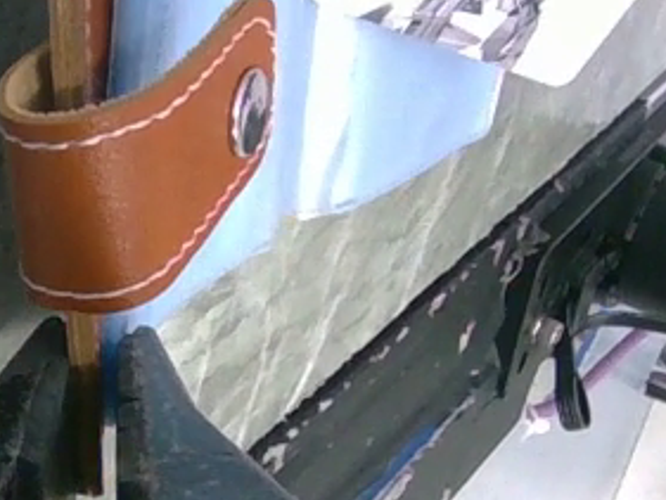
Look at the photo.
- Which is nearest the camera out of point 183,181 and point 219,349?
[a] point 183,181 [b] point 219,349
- a
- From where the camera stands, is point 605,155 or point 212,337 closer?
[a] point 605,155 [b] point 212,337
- b
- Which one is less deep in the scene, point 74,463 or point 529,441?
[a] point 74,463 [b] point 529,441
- a
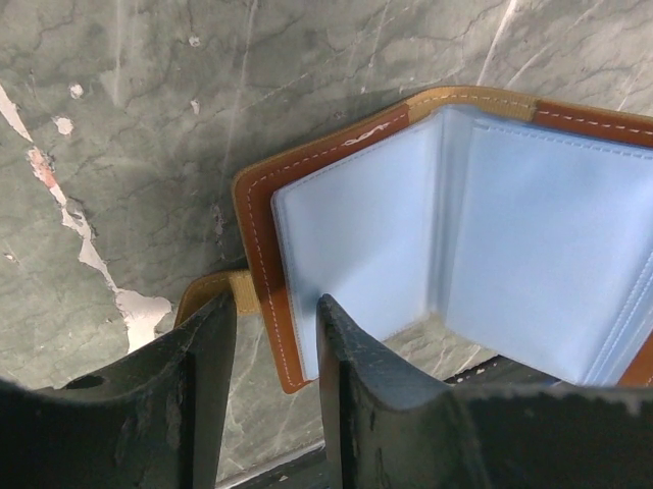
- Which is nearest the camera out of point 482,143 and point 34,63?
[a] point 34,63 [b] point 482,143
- a
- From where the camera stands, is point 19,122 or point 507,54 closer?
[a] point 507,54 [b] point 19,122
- b
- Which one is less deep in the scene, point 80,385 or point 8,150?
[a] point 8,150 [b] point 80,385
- b
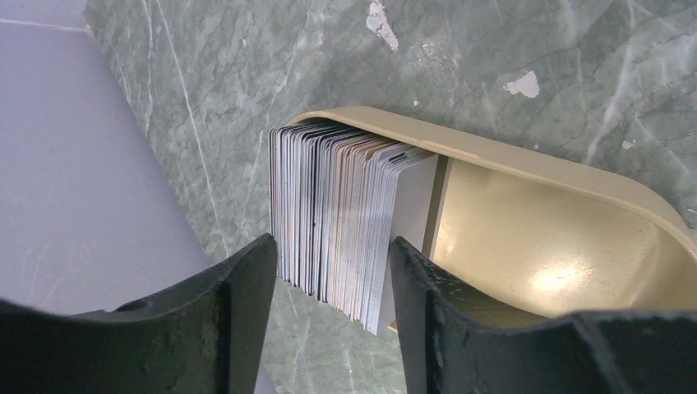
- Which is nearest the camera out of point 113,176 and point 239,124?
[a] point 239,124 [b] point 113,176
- a
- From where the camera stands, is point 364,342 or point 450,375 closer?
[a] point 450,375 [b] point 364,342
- a
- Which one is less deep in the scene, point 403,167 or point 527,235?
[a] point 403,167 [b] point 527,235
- a
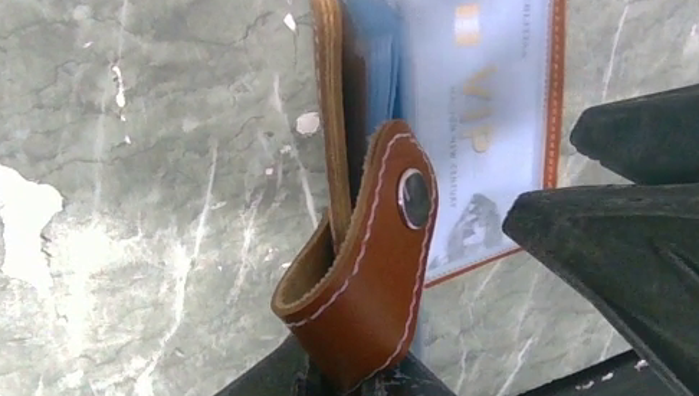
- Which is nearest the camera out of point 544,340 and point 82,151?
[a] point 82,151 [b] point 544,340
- a
